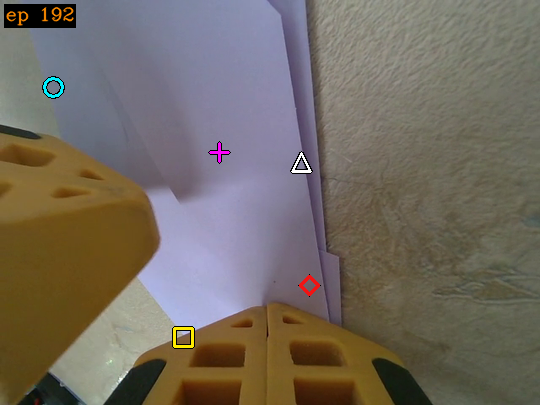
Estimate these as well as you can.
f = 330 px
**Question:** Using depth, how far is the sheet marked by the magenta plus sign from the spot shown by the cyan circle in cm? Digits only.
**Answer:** 7.3

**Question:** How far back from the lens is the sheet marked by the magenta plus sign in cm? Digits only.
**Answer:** 7.9

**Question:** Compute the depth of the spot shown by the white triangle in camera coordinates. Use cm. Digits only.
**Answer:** 6.7

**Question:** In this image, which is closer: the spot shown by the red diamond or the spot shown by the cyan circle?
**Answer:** spot shown by the red diamond

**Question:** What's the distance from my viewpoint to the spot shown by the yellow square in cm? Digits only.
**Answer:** 7.2

